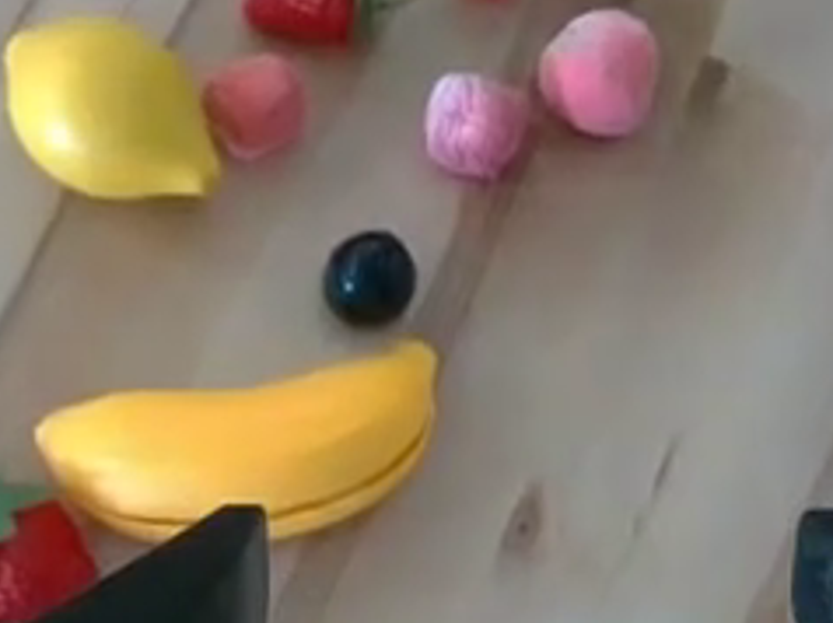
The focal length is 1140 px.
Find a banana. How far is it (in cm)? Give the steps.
Position in the image: (239, 446)
Opposite edges: (59, 493), (434, 422)
Span in the image = √((434 − 59)² + (493 − 422)²) = 382 px
Physical span ≈ 8.8 cm
Distance from the camera = focal length × physical span ÷ span in the image = 1140 × 8.8 ÷ 382 = 26.3 cm
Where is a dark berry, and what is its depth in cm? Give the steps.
Position in the image: (369, 274)
Opposite edges: (369, 232), (369, 327)
Span in the image = 327 − 232 = 95 px
Physical span ≈ 2.4 cm
Distance from the camera = focal length × physical span ÷ span in the image = 1140 × 2.4 ÷ 95 = 28.8 cm
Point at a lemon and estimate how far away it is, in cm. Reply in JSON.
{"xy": [110, 106], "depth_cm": 27.4}
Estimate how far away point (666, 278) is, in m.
0.313
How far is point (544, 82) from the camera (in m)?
0.314
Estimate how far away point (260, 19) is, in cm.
31.7
